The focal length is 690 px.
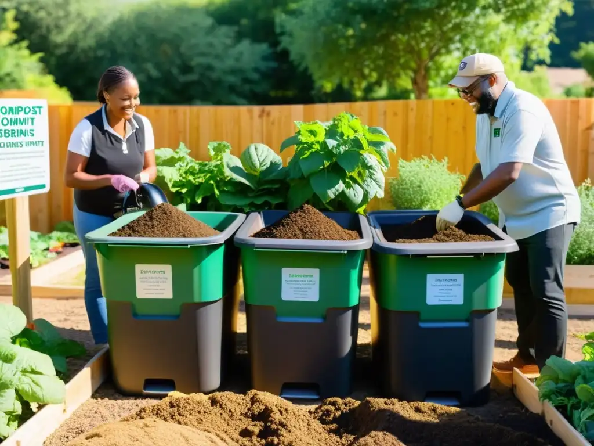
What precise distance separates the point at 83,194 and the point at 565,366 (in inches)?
118

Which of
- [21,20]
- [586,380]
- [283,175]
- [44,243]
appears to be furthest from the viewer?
[21,20]

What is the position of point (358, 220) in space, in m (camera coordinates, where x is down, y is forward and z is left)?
(-0.02, 4.41, -0.40)

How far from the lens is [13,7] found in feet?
101

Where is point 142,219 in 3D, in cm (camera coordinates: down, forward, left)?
(-2, 400, 89)

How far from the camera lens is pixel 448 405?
12.8 ft

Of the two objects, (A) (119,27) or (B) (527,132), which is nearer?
(B) (527,132)

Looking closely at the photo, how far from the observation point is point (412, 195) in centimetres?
702

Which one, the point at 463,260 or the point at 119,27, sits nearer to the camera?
the point at 463,260

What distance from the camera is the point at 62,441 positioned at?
3.42 m

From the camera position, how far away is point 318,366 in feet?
12.9

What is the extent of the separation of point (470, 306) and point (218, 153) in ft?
12.4

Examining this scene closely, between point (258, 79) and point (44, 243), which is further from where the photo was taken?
point (258, 79)

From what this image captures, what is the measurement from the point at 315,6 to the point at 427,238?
60.5ft

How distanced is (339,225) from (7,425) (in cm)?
218

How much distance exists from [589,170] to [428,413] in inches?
223

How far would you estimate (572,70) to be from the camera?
45.7m

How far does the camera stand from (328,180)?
4.63 m

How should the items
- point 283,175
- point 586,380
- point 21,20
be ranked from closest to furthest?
point 586,380, point 283,175, point 21,20

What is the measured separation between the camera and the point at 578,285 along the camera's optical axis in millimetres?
5992

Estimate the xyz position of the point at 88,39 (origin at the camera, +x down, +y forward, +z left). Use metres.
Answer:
(-8.41, 31.61, 9.55)

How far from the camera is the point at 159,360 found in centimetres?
397

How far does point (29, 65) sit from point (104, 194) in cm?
2277
